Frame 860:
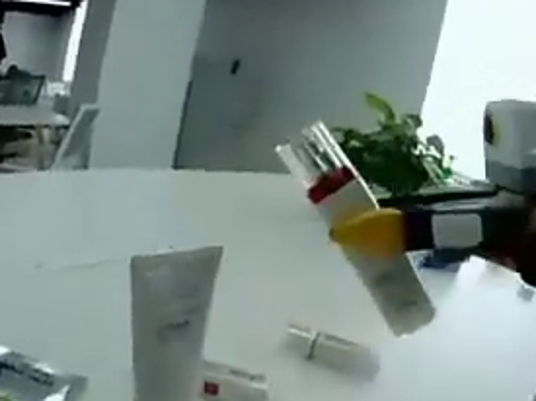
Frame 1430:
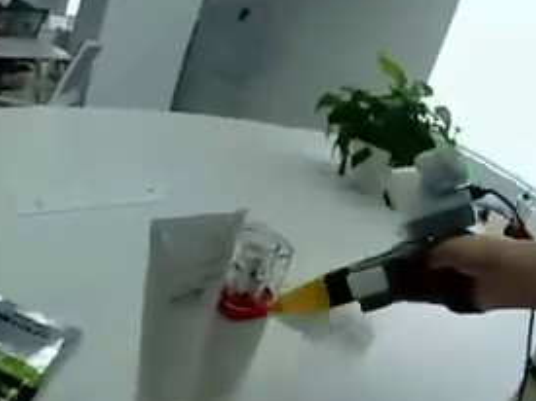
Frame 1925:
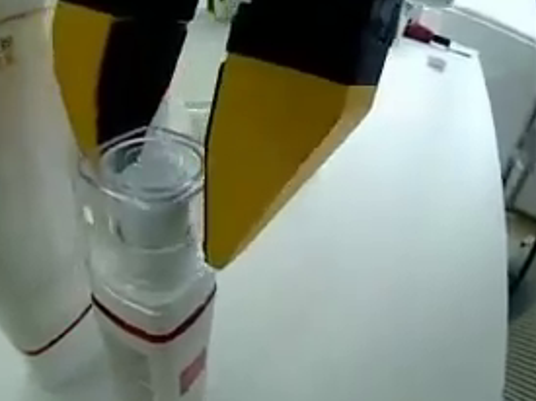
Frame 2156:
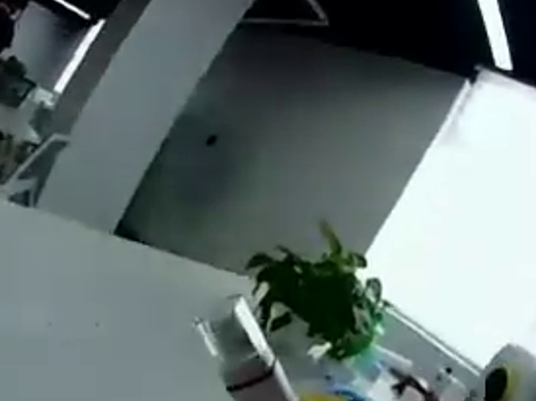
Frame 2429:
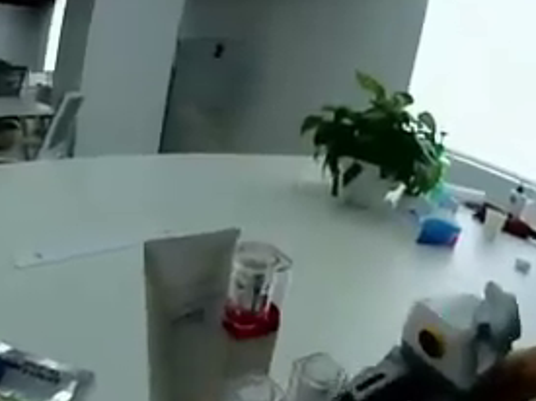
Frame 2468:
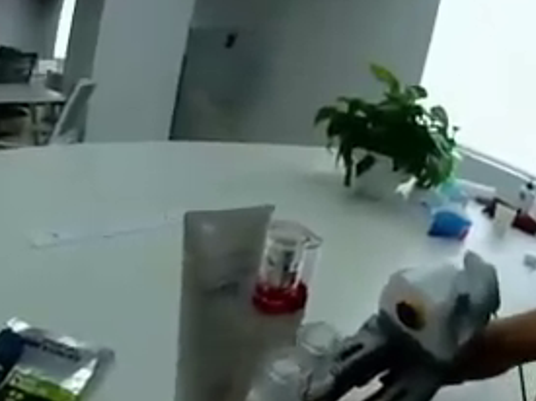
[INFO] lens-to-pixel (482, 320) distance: 26 cm
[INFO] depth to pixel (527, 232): 128 cm
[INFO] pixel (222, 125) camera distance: 371 cm
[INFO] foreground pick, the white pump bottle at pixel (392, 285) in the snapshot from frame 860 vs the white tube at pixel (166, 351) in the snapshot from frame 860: the white tube
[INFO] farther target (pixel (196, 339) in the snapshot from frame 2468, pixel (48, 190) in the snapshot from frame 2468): pixel (48, 190) in the snapshot from frame 2468
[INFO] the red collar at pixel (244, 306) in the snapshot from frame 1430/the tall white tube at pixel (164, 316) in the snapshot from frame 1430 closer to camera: the tall white tube
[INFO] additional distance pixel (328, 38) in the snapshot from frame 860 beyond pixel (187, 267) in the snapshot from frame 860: 280 cm
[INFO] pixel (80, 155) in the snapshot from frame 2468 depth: 97 cm
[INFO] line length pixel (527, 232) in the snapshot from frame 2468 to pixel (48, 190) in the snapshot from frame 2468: 147 cm
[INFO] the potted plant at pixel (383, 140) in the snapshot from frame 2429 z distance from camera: 103 cm
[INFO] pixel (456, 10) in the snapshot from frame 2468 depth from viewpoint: 229 cm
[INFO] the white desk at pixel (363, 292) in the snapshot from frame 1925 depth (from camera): 23 cm
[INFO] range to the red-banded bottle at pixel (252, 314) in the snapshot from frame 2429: 25 cm
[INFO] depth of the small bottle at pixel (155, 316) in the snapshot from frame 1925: 9 cm
